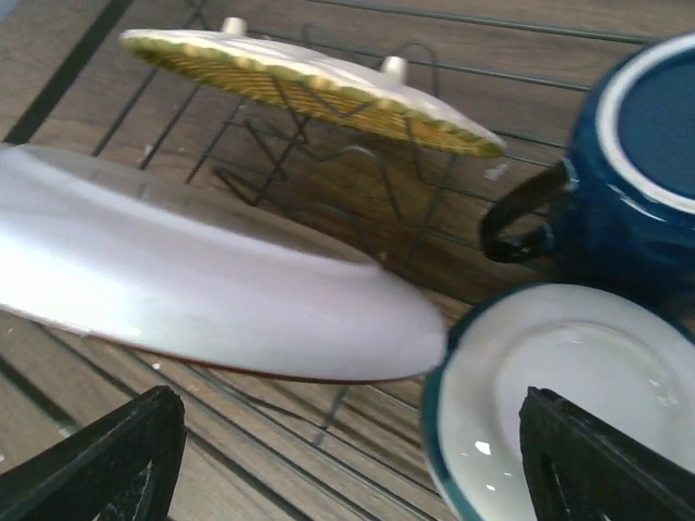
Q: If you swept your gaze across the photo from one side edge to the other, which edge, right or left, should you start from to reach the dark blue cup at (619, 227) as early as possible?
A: right
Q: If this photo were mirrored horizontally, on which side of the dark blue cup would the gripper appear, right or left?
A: right
